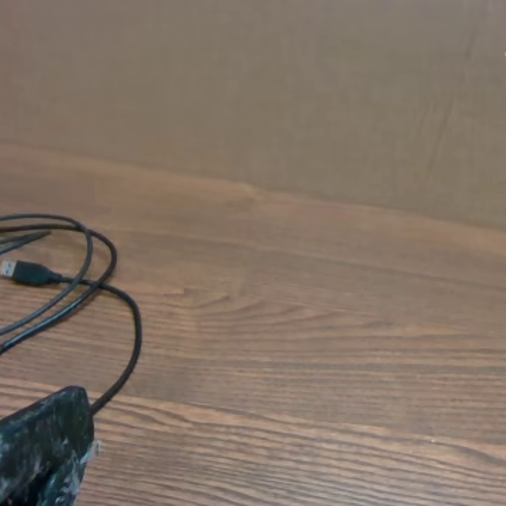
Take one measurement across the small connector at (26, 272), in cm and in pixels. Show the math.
Physical size ≈ 4.4 cm
Edges: (1, 268), (59, 279)
Apparent size = √((59 − 1)² + (279 − 268)²) = 59 px
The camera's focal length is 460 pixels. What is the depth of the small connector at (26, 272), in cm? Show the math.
Depth = focal length × physical size ÷ apparent size = 460 × 4.4 ÷ 59 = 34.3 cm
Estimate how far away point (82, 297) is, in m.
0.355
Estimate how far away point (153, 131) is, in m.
0.590
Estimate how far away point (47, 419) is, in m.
0.079
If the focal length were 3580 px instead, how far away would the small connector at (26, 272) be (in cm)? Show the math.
Depth = focal length × physical size ÷ apparent size = 3580 × 4.4 ÷ 59 = 267.0 cm
